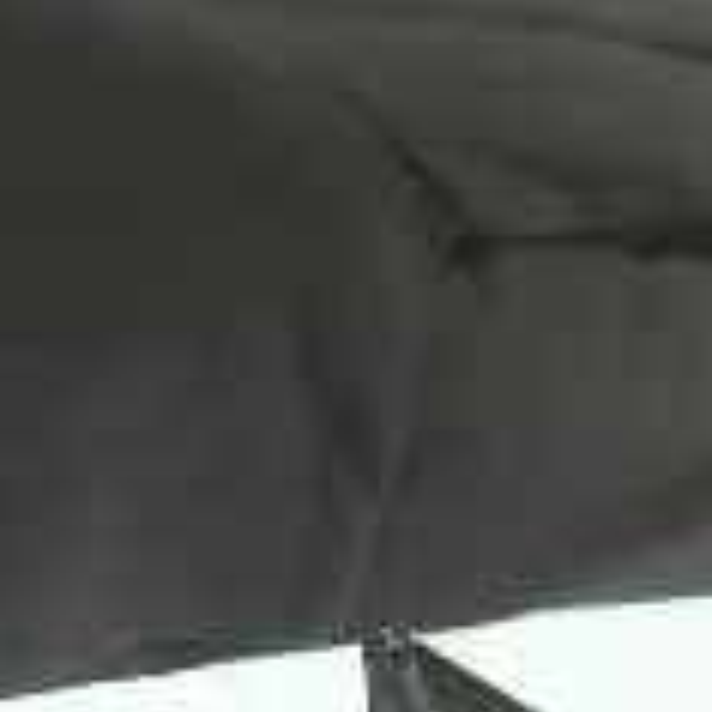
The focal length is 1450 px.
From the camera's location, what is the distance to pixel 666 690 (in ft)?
1.216

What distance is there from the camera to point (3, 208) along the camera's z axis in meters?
0.253

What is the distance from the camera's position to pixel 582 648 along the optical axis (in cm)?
35.3

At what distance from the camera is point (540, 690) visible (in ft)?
1.139

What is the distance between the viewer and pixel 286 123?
0.280 metres

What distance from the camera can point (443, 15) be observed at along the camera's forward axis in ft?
0.999

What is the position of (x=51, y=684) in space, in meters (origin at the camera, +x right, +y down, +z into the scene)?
(-0.059, 0.064, 0.276)

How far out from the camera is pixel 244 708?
302 millimetres

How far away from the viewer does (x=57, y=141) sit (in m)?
0.257

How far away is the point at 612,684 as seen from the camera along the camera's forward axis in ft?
1.181

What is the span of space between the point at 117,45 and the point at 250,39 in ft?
0.095

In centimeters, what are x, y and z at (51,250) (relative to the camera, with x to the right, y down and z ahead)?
(-5.5, -1.9, 25.9)

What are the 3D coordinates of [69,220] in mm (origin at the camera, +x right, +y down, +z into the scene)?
(-51, -25, 260)
